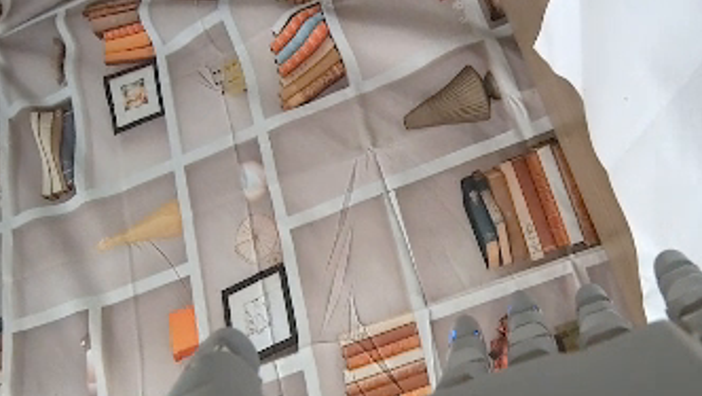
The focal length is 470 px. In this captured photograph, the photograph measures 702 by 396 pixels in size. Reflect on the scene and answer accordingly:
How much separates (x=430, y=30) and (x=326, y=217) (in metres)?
0.288

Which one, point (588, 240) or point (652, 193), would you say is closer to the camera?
point (652, 193)

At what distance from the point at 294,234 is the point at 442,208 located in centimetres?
20.8

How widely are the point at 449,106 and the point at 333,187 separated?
191mm

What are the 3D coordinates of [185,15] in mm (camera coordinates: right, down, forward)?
(-262, -272, 876)

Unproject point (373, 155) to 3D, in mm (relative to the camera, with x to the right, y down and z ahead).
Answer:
(36, -52, 667)

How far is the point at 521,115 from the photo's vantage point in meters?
0.601

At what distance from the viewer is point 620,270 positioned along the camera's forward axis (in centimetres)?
47.2

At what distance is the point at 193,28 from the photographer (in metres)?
0.860

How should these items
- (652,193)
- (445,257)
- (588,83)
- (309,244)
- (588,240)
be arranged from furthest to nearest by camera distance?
(309,244), (445,257), (588,240), (588,83), (652,193)

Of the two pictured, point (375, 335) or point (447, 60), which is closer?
point (375, 335)

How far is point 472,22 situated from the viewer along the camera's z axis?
2.197ft

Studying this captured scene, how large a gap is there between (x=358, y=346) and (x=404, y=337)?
61mm

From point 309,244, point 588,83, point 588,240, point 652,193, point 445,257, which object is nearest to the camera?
point 652,193

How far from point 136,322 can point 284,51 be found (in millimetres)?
421

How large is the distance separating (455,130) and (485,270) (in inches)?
7.20

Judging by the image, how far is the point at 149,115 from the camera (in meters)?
0.838

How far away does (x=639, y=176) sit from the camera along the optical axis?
1.045 ft

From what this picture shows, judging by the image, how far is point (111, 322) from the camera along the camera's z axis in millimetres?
736

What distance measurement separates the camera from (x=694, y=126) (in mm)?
232

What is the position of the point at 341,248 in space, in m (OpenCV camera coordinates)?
(-0.008, 0.064, 0.640)

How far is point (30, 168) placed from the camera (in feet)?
2.924

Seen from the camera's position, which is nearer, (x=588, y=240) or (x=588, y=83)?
(x=588, y=83)
